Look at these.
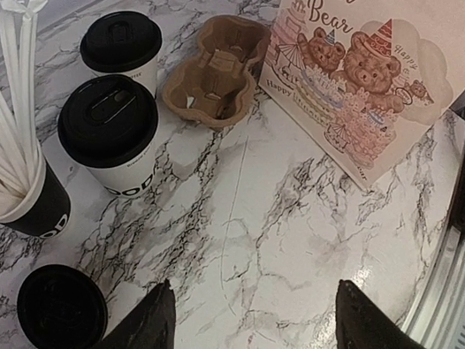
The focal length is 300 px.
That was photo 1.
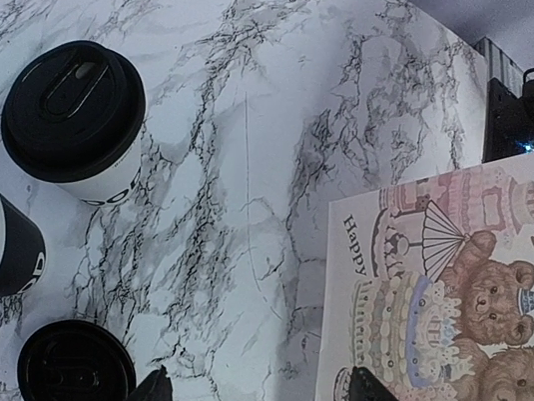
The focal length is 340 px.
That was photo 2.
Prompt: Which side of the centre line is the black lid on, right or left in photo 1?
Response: left

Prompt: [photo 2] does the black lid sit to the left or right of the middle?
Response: left

